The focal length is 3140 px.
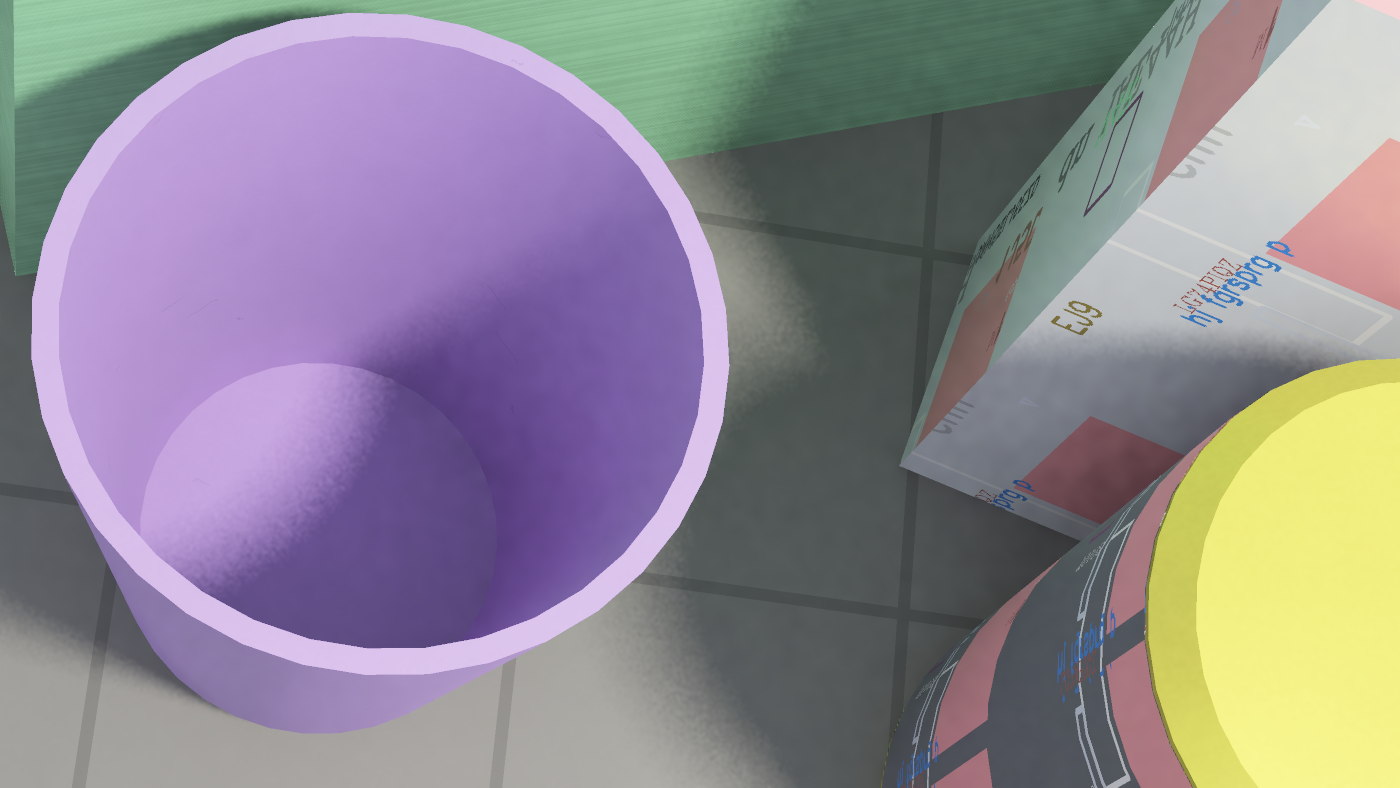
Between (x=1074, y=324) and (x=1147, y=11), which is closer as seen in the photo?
(x=1074, y=324)

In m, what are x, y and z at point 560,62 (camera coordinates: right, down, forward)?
(-0.019, -0.045, 0.423)

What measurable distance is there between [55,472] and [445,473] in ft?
0.179

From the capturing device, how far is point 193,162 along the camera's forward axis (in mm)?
379

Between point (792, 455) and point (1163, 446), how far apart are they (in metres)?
0.062

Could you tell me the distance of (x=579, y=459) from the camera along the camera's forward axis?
16.15 inches

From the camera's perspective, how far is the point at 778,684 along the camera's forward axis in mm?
452

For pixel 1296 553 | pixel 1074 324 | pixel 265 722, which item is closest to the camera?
pixel 1296 553

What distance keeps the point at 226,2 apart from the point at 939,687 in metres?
0.136

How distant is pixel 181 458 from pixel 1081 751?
144 mm

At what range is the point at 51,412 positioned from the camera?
349mm

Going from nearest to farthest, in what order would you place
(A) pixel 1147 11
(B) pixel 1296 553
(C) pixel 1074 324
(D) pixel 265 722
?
(B) pixel 1296 553 < (C) pixel 1074 324 < (D) pixel 265 722 < (A) pixel 1147 11

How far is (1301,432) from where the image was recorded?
34.5 centimetres

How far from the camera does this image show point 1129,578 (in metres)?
0.348

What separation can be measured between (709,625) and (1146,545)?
118mm

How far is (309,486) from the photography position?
0.442 meters

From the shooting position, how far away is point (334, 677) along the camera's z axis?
0.354 meters

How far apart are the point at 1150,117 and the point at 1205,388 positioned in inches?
1.62

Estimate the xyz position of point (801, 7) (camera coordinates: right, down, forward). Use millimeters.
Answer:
(14, -52, 427)

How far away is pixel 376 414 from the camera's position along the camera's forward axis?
448 mm

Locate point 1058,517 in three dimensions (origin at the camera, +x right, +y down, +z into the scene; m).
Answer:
(0.053, 0.018, 0.462)

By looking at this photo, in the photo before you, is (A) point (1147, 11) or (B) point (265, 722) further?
(A) point (1147, 11)
